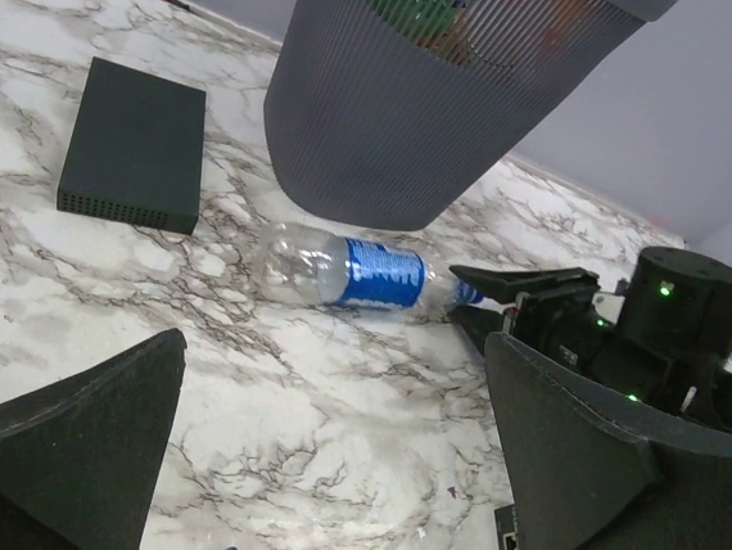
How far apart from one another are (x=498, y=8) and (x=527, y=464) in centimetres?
31.4

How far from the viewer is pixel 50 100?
16.55 inches

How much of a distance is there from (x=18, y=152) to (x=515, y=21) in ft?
1.243

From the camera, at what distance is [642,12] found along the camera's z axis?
0.342 meters

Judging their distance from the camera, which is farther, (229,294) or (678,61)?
(678,61)

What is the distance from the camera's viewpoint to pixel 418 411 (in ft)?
1.404

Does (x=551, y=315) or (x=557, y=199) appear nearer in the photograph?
(x=551, y=315)

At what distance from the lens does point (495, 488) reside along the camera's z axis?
42.2 cm

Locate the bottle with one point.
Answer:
(353, 273)

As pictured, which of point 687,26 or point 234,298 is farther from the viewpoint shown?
point 687,26

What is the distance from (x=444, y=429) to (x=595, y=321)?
0.152m

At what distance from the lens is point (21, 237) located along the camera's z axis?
1.134 ft

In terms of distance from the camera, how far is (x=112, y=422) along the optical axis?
0.340ft

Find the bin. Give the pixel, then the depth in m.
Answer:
(432,107), 0.395 m

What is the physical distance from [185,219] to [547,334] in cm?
31.1

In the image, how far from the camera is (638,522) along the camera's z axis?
6.9 centimetres

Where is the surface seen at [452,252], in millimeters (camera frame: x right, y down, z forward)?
(98, -25, 572)

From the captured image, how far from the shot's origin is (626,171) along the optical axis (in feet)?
2.683

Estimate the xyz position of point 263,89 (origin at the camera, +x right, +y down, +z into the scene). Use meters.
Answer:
(-0.116, -0.211, 0.571)
